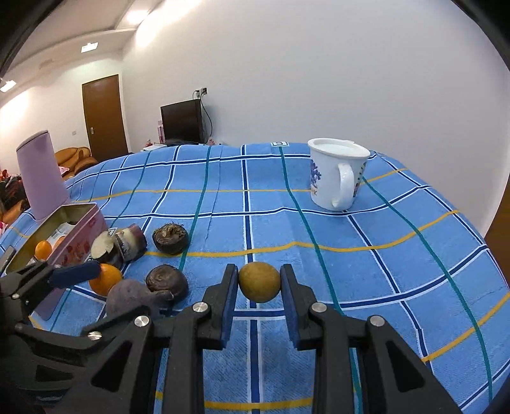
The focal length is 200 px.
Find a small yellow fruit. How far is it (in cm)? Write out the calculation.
Location: (259, 279)
Edges: (259, 261), (259, 303)
Size in pixels = 303 - 261 = 42 px
True size: about 2.5 cm
Distance = focal length * true size / size in pixels = 200 * 2.5 / 42 = 11.9 cm
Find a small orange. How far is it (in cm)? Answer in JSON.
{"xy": [110, 275], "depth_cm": 15.4}
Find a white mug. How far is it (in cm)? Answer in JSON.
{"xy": [337, 161], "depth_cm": 24.3}
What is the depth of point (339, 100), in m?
0.942
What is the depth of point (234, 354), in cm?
12.3
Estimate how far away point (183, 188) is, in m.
0.352
